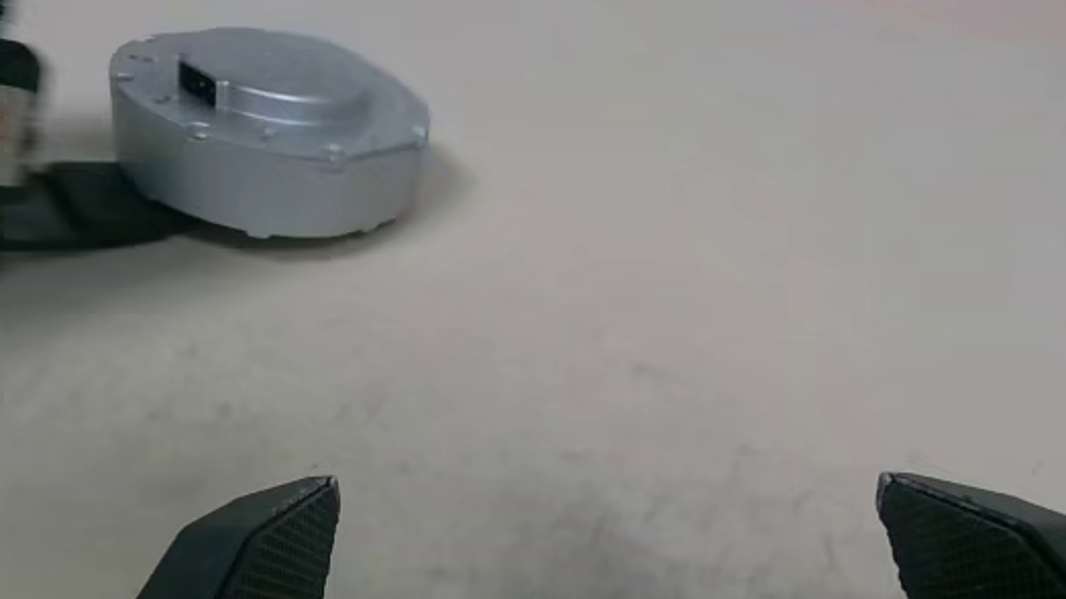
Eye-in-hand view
From the image, the width of the motor housing is estimated at 85mm.
